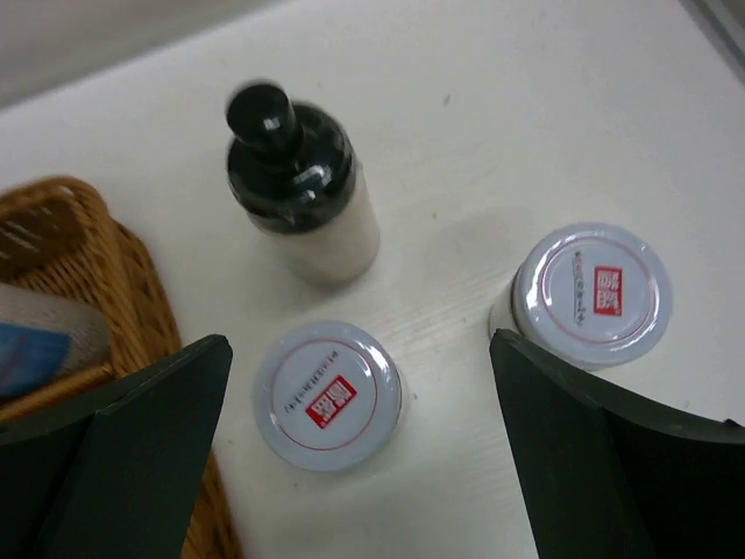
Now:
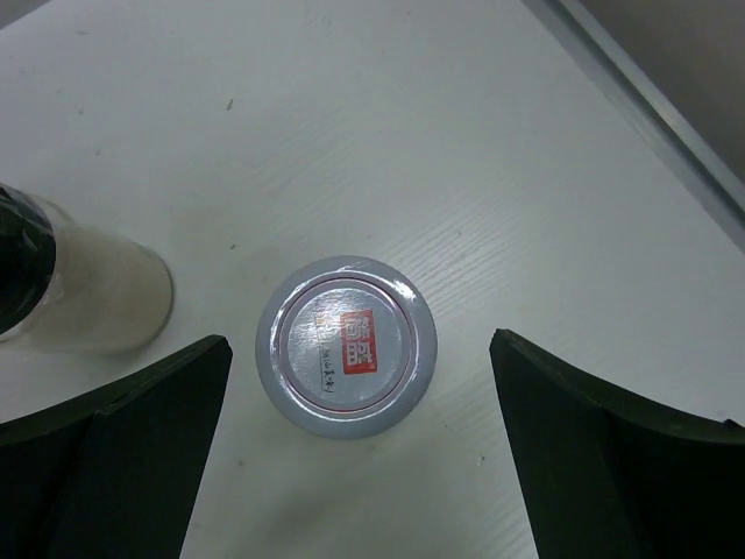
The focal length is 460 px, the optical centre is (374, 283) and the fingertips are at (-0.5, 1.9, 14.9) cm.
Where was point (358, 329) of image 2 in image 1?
[609, 281]
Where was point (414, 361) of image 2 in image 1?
[654, 314]
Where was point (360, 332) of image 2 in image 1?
[610, 283]
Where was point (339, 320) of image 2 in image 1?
[593, 271]
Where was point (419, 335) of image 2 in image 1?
[660, 295]
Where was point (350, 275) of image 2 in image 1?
[605, 239]
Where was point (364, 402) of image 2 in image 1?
[610, 337]
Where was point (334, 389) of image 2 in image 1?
[584, 323]
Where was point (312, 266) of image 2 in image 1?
[563, 229]
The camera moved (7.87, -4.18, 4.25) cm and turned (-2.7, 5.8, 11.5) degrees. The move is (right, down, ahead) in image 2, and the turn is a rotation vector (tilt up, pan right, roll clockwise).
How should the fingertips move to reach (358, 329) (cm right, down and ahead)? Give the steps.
Match in image 1: (609, 281)
Lens distortion: small
Corrected for the turn = (609, 281) rotated by (2.7, -5.8, -11.5) degrees = (547, 220)
Parallax in x = 547 − 358 = 189 px
Pixels from centre = 547 − 374 = 173 px
Depth = (focal length × move right − pixels from centre × move ahead) / parallax = (460 × 7.87 − 173 × 4.25) / 189 = (3620.2 − 735.25) / 189 = 2884.95 / 189 = 15.3 cm
Right of the camera = (x − centre x) × depth / focal length = (358 − 374) × 15.3 / 460 = -0.5 cm
Down from the camera = (y − centre y) × depth / focal length = (329 − 283) × 15.3 / 460 = 1.5 cm
Offset = (right, down, depth) − fingertips = (-0.5, 1.5, 15.3) − (-0.5, 1.9, 14.9) = (0.0, -0.4, 0.4) cm
Between the fingers? yes
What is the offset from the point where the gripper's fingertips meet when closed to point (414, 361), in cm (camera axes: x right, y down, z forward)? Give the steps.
Match in image 1: (654, 314)
Lens distortion: small
Corrected for the turn = (654, 314) rotated by (2.7, -5.8, -11.5) degrees = (593, 242)
Parallax in x = 593 − 414 = 179 px
Pixels from centre = 593 − 374 = 219 px
Depth = (focal length × move right − pixels from centre × move ahead) / parallax = (460 × 7.87 − 219 × 4.25) / 179 = (3620.2 − 930.75) / 179 = 2689.45 / 179 = 15.0 cm
Right of the camera = (x − centre x) × depth / focal length = (414 − 374) × 15.0 / 460 = 1.3 cm
Down from the camera = (y − centre y) × depth / focal length = (361 − 283) × 15.0 / 460 = 2.5 cm
Offset = (right, down, depth) − fingertips = (1.3, 2.5, 15.0) − (-0.5, 1.9, 14.9) = (1.8, 0.6, 0.1) cm
Between the fingers? yes
